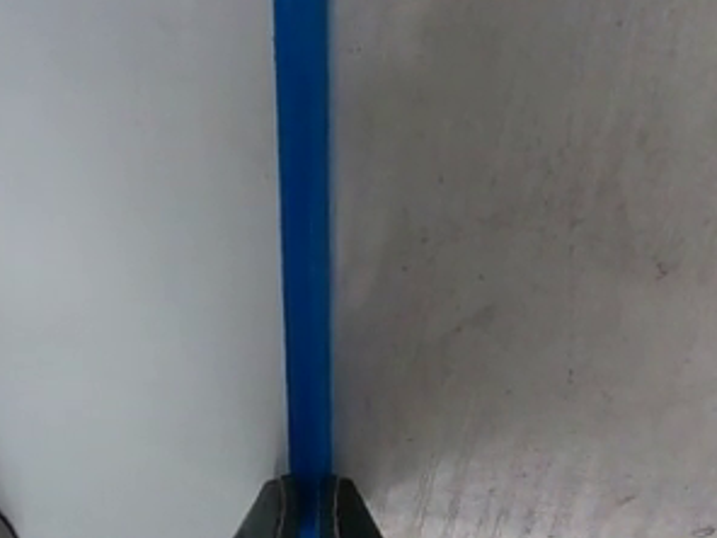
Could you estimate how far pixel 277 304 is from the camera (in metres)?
0.14

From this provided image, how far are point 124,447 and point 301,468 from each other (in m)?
0.03

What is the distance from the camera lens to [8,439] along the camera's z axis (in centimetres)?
16.2

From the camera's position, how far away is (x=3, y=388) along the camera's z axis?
15.8 centimetres

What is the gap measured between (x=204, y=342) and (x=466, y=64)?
57mm

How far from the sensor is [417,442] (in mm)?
142

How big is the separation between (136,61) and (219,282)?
0.03 metres

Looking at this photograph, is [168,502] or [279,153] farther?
[168,502]

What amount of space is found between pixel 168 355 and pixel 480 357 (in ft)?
0.16

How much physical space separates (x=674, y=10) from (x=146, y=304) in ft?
0.27

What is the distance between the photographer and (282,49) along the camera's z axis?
0.406ft

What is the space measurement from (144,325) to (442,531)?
5.7cm

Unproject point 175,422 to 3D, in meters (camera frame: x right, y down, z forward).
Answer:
(-0.030, 0.025, 0.152)

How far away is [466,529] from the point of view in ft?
0.48

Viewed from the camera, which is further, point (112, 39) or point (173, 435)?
point (173, 435)

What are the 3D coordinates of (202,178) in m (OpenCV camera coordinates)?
(-0.022, -0.012, 0.134)

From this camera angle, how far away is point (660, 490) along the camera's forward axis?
0.14 m

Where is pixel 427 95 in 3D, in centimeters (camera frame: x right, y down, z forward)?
(0.8, -2.1, 12.2)

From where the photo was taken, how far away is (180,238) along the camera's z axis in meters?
0.14

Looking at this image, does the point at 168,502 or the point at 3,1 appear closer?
the point at 3,1

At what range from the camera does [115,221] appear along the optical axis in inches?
5.51
